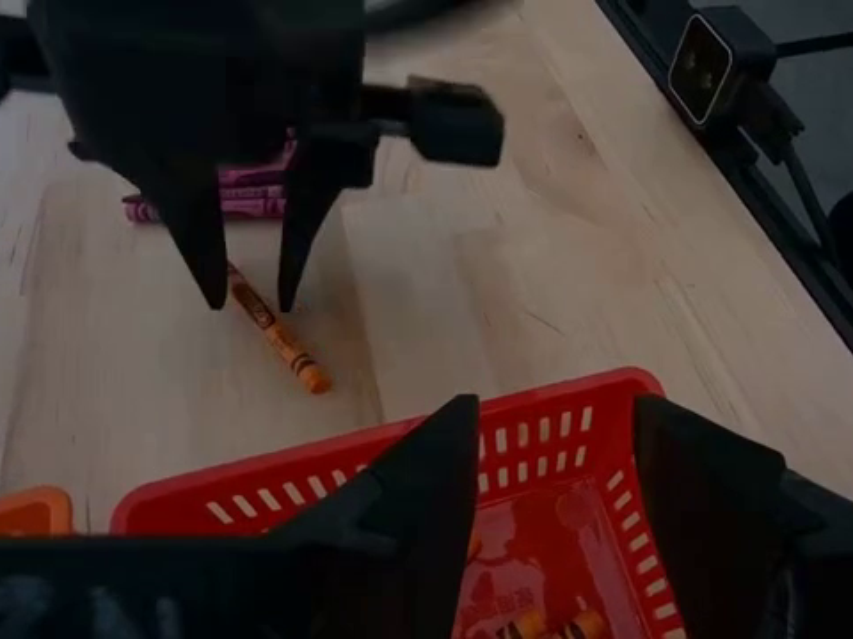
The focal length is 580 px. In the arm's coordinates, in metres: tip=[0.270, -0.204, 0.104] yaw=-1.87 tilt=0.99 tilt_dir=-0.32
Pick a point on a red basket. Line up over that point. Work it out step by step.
Red basket: at (567, 560)
Spot straight below the gripper: (531, 570)
Error right in the picture ≈ 0.013 m
Error up in the picture ≈ 0.003 m
Picture right, in the arm's axes = (cos(yaw), sin(yaw)) = (cos(-1.87), sin(-1.87)) = (-0.295, -0.956)
Picture up, in the arm's axes = (-sin(yaw), cos(yaw)) = (0.956, -0.295)
Move = error right × picture right + error up × picture up = 0.013 × (-0.295, -0.956) + 0.003 × (0.956, -0.295) = (-0.001, -0.013) m
Target = tip + move = (0.270, -0.204) + (-0.001, -0.013) = (0.269, -0.217) m
Length of the move = √((-0.001)² + (-0.013)²) = 0.013 m
Lined up before the move (within 0.02 m)? 0.013 < 0.02, so yes
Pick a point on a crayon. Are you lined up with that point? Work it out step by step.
Crayon: at (294, 355)
Spot straight below the gripper: (531, 570)
Error right in the picture ≈ -0.095 m
Error up in the picture ≈ 0.078 m
Picture right, in the arm's axes = (cos(yaw), sin(yaw)) = (cos(-1.87), sin(-1.87)) = (-0.295, -0.956)
Picture up, in the arm's axes = (-sin(yaw), cos(yaw)) = (0.956, -0.295)
Move = error right × picture right + error up × picture up = -0.095 × (-0.295, -0.956) + 0.078 × (0.956, -0.295) = (0.103, 0.068) m
Target = tip + move = (0.270, -0.204) + (0.103, 0.068) = (0.373, -0.136) m
Length of the move = √(0.103² + 0.068²) = 0.123 m
Lined up (within 0.02 m)? 0.123 ≥ 0.02, so no
